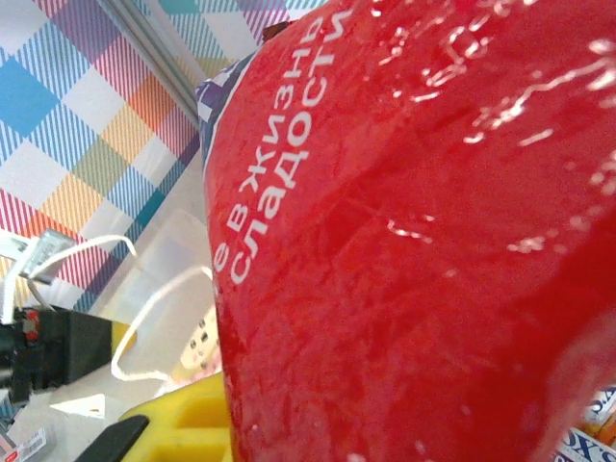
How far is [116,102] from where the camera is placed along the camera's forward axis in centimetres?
73.2

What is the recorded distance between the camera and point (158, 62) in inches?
29.98

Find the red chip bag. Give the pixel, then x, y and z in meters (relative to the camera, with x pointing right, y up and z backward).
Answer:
[414, 242], at (0.015, -0.001, -0.051)

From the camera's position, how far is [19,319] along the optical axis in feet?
0.929

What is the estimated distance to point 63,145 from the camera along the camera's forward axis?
668mm

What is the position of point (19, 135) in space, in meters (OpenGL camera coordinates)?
(-0.461, 0.158, -0.608)

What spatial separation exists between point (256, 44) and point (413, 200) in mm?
666

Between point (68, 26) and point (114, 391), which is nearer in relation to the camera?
point (114, 391)

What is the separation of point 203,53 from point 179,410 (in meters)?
0.772

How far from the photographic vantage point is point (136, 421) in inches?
2.37

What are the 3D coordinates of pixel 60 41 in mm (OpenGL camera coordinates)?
(-405, 317, -623)

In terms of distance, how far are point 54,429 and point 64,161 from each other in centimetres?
45.9

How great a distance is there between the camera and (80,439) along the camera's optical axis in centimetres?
59.5

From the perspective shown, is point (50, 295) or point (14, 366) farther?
point (50, 295)

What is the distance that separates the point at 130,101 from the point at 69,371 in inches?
24.04

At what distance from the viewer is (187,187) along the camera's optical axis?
810 millimetres

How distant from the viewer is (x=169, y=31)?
0.703 metres

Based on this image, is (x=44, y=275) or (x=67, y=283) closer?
(x=44, y=275)
